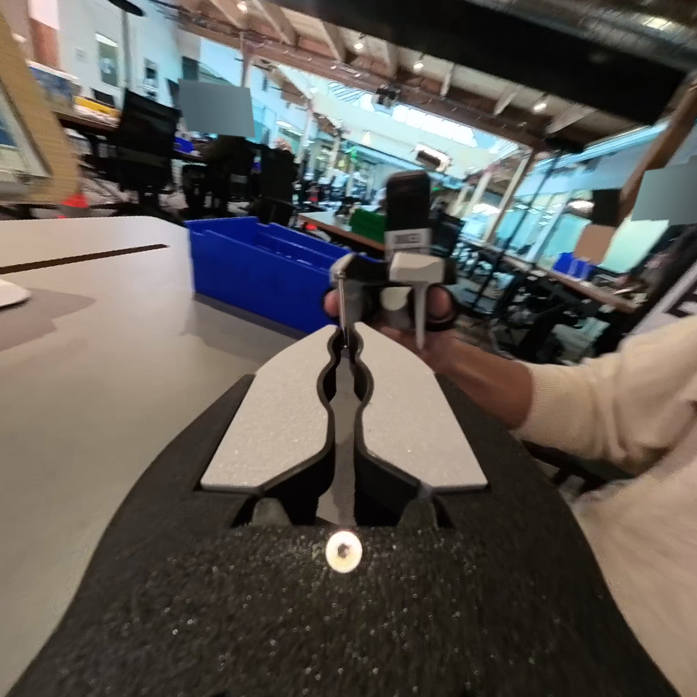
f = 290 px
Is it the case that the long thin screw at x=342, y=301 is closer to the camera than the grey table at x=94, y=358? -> Yes
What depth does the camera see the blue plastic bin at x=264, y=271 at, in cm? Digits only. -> 41.2
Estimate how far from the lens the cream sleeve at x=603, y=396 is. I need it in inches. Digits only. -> 13.9
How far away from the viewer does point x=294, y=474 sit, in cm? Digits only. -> 6.5
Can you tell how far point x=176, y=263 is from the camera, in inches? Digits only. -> 20.9
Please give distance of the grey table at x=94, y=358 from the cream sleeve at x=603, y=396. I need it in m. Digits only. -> 0.559
